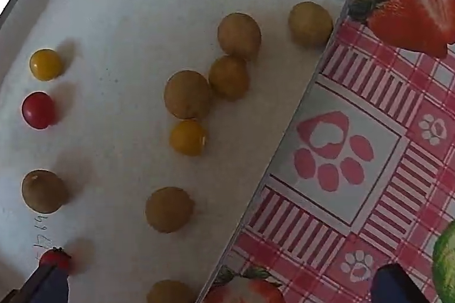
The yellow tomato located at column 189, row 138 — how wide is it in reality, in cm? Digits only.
2.0
